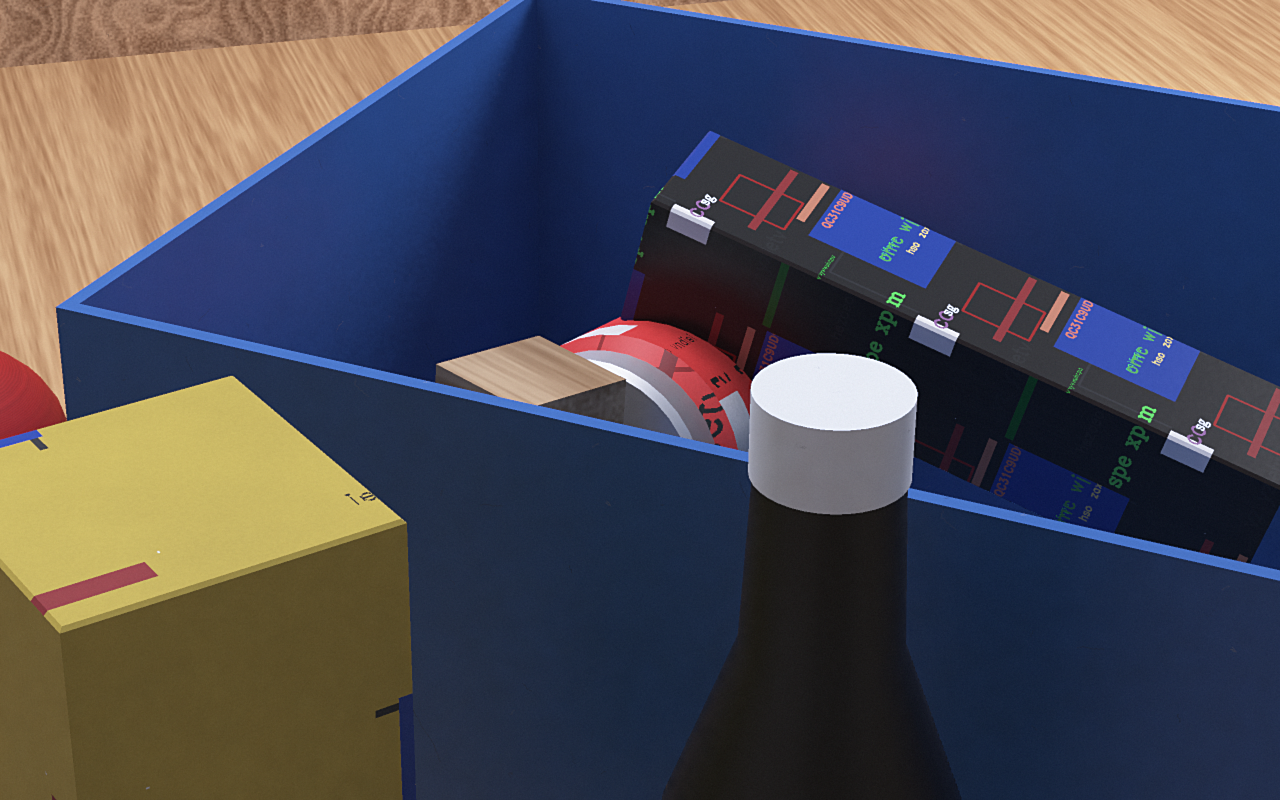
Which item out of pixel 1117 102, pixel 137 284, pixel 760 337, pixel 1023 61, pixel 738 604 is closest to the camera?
pixel 738 604

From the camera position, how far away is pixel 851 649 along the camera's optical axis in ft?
1.637

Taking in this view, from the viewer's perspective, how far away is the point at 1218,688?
0.568 metres

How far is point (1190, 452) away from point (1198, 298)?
0.129 meters

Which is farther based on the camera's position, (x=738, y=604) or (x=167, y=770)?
(x=738, y=604)

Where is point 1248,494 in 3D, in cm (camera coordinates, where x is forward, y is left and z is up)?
(69.6, -15.5, -2.4)

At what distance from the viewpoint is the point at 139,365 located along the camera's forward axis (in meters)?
0.654

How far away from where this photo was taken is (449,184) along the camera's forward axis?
2.734 feet

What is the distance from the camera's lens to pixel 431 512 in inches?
25.05

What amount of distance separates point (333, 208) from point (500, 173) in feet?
0.353

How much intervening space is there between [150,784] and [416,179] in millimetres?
348

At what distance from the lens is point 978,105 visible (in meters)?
0.817

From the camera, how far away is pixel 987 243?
83.5cm

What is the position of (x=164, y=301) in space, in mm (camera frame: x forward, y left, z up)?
(695, 121, 25)

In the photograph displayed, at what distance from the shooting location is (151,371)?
0.654 m

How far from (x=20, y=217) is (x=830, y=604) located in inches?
27.49

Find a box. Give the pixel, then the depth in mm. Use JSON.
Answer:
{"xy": [970, 351], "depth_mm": 707}

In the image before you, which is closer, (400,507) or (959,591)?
(959,591)
